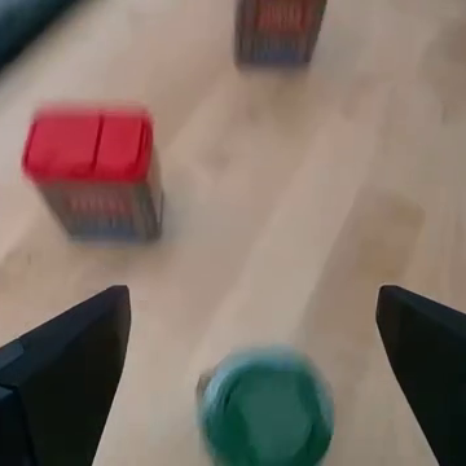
Query: Alignment to the green lid, two components please: lateral and vertical.
a: 0.7 cm right, 4.5 cm up
b: 0.7 cm right, 4.5 cm down
Result: b
Query: How far forward of the tool tip is the green lid, along the tool axis?
Result: 1.5 cm.
